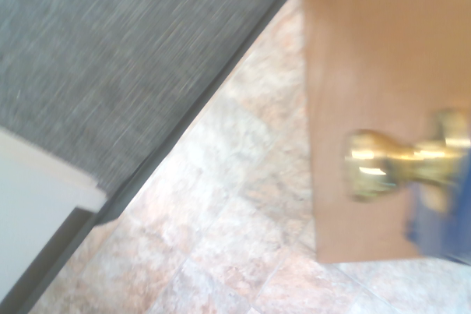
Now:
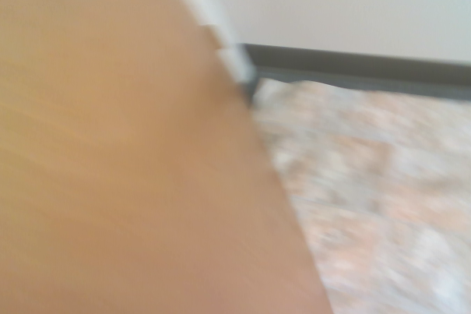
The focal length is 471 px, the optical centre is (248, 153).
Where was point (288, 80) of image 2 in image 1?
out of view
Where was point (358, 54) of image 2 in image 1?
out of view
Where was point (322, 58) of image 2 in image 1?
out of view
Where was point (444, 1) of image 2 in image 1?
out of view
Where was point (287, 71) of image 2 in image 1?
out of view
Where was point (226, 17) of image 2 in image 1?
out of view
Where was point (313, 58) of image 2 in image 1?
out of view
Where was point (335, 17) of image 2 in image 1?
out of view
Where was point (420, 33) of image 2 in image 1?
out of view
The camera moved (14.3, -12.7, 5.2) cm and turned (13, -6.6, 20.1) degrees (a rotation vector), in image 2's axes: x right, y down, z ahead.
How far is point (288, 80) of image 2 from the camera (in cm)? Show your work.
Same point in image 1: out of view, so can't triangulate
Depth ≈ 145.2 cm
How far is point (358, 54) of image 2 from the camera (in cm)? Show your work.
Same point in image 1: out of view, so can't triangulate
Depth ≈ 134.1 cm
